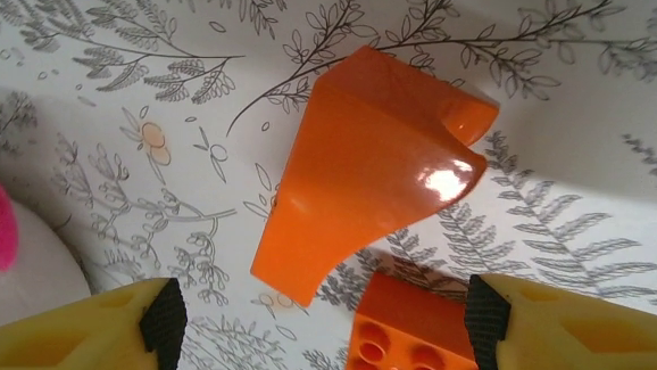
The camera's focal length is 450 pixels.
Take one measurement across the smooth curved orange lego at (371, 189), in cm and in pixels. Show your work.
Real size ~ 5.2 cm
Opposite edges: (337, 266), (424, 73)
Size in pixels = sqrt((424 - 337)**2 + (266 - 73)**2) = 212 px
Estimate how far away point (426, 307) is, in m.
0.134
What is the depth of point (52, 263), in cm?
18.8
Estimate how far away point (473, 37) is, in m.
0.106
